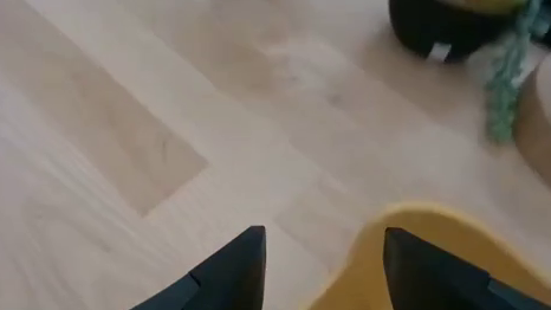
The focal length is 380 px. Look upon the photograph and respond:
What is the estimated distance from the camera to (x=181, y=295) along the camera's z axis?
65 millimetres

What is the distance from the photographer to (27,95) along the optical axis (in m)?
0.24

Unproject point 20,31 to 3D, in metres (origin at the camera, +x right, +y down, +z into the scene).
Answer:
(-0.175, -0.085, 0.272)

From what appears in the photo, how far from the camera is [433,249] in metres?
0.09

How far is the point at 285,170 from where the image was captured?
22.9 centimetres

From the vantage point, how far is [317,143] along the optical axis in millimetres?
243

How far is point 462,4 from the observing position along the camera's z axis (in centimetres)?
24.8

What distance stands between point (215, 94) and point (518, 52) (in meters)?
0.23

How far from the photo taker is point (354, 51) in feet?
0.99

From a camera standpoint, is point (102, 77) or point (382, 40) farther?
point (382, 40)

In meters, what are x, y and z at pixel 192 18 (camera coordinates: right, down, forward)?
(-0.064, -0.105, 0.301)

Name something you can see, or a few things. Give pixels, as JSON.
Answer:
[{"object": "yellow tray", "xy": [383, 236]}]

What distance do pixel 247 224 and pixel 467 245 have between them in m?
0.11

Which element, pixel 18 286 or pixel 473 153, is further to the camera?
pixel 473 153

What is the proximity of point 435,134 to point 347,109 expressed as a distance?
6.4cm

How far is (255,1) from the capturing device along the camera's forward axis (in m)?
0.32

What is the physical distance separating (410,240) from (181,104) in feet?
0.63

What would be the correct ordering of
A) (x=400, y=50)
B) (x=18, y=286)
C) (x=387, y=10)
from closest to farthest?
(x=18, y=286)
(x=400, y=50)
(x=387, y=10)
